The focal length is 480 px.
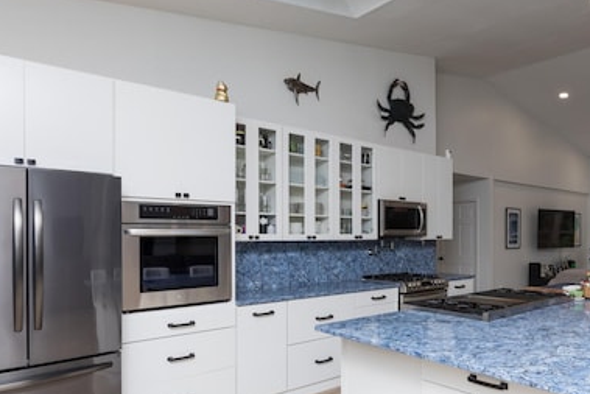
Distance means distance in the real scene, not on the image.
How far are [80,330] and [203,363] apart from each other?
32.2 inches

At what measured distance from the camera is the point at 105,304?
9.02ft

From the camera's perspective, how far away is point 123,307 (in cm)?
291

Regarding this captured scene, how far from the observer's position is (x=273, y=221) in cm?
402

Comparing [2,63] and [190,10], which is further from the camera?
[190,10]

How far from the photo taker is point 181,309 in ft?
10.2

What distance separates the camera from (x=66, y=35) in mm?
3571

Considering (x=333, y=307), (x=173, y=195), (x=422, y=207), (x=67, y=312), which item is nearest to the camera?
(x=67, y=312)

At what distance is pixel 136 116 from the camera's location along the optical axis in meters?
3.09

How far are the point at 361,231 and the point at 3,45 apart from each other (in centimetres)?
293

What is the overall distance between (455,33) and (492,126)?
8.96 ft

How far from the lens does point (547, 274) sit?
7.90 metres

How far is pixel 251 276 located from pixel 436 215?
2220 millimetres

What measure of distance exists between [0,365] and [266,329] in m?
1.56

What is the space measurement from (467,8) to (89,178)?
10.7ft

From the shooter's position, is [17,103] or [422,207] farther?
[422,207]

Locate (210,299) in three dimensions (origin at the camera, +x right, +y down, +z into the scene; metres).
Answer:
(-0.54, 0.68, 3.25)

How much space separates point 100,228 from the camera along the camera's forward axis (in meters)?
2.77

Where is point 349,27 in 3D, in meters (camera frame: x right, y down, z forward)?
(0.51, -1.51, 4.45)

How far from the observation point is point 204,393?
3.16 metres

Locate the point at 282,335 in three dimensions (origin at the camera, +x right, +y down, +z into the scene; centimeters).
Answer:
(-8, 103, 355)

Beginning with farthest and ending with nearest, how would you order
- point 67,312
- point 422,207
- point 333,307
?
point 422,207 → point 333,307 → point 67,312

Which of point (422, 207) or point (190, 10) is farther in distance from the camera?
point (422, 207)
